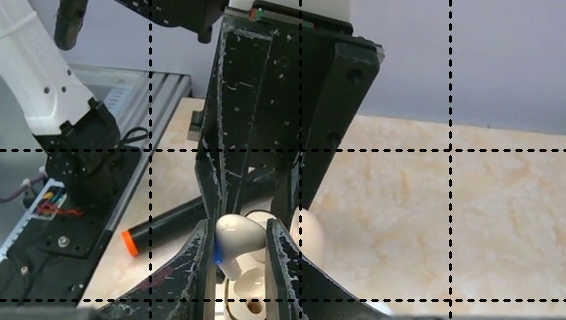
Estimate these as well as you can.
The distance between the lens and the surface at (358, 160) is 644 mm.
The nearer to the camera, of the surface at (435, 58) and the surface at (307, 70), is the surface at (307, 70).
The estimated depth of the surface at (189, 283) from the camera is 88 mm.
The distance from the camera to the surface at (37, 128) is 449 mm.
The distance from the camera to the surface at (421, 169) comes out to 634 mm.
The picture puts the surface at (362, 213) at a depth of 571 mm.
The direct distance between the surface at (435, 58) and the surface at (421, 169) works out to 199 mm.
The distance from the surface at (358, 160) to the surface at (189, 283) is 572 mm.
